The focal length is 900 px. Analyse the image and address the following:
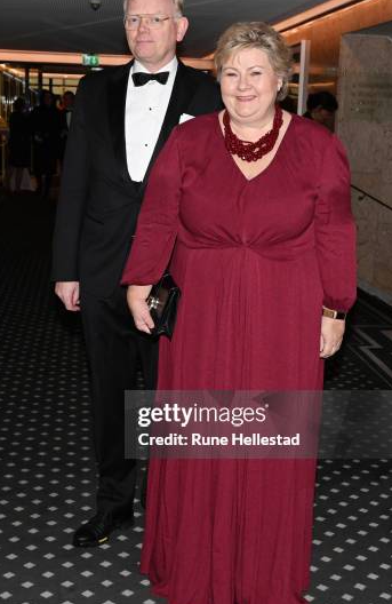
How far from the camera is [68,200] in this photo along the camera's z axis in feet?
10.7

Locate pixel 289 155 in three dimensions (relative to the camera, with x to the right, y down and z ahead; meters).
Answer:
(0.28, -0.44, 2.71)

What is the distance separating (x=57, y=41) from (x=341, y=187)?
14266 millimetres

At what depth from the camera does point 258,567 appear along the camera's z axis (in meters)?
2.93

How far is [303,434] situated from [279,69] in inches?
46.0

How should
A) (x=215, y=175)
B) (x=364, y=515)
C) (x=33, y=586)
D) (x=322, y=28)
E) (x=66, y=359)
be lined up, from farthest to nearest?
(x=322, y=28)
(x=66, y=359)
(x=364, y=515)
(x=33, y=586)
(x=215, y=175)

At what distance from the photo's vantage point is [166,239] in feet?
9.43

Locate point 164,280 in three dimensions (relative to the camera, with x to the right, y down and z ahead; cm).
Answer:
(-11, -7, 296)

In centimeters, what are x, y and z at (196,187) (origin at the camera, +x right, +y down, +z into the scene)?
(0, -35, 274)

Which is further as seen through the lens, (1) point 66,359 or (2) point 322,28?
(2) point 322,28

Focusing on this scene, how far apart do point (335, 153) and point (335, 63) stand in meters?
7.57

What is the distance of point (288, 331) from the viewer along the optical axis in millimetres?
2810

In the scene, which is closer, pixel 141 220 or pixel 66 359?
pixel 141 220

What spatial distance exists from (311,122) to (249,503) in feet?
4.00

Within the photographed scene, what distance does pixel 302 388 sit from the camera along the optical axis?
9.40 ft

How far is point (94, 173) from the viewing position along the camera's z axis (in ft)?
10.6

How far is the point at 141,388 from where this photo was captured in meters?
5.69

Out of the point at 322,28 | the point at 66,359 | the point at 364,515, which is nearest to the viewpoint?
the point at 364,515

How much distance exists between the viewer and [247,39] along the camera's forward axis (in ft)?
8.58

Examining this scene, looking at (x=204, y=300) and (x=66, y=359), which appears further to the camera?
(x=66, y=359)

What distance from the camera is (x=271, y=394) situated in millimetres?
2857

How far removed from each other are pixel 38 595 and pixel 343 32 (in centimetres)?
784

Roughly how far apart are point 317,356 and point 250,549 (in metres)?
0.66
